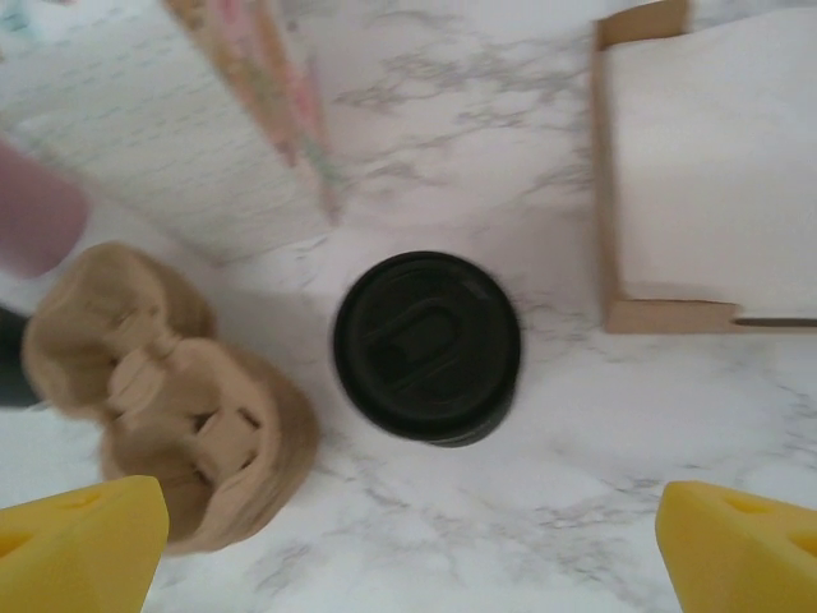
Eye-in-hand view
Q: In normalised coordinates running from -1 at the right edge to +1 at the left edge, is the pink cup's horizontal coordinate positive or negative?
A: Positive.
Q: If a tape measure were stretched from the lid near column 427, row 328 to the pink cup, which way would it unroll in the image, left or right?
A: Left.
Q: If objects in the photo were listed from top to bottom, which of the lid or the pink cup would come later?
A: The lid.
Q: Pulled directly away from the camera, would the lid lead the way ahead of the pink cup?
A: No.
